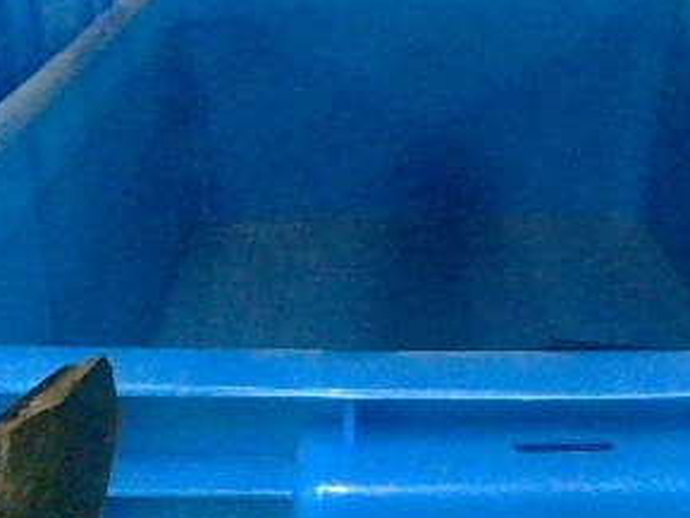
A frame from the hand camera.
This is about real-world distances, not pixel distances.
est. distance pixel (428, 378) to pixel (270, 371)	1.1 inches
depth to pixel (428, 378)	7.1 inches
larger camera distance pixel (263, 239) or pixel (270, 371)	Pixel (263, 239)
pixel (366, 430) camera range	7.3 inches
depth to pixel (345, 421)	7.1 inches
